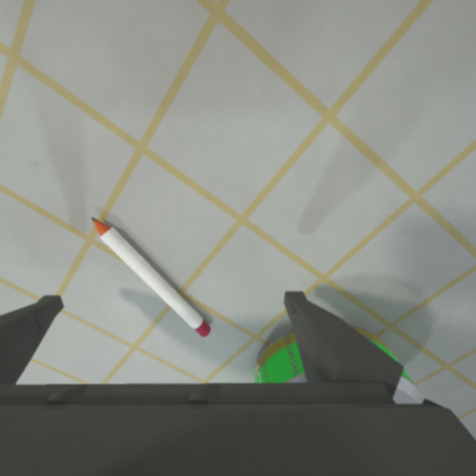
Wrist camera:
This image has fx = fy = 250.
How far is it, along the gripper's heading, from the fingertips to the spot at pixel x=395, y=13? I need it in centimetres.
In the pointing direction, the distance still to close between the jaws and the spot at pixel x=395, y=13 is 1.7 centimetres.

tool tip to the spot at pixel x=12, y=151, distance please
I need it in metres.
The separation between the fingertips and the spot at pixel x=12, y=151 measures 0.096 metres.

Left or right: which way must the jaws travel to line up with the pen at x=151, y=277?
In the photo, the pen at x=151, y=277 is found to the left of the gripper.

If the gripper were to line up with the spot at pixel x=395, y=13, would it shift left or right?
Relative to the gripper, the spot at pixel x=395, y=13 is on the right.

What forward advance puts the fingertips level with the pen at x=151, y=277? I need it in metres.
For the fingertips to be even with the pen at x=151, y=277, the arm must advance 0.017 metres.

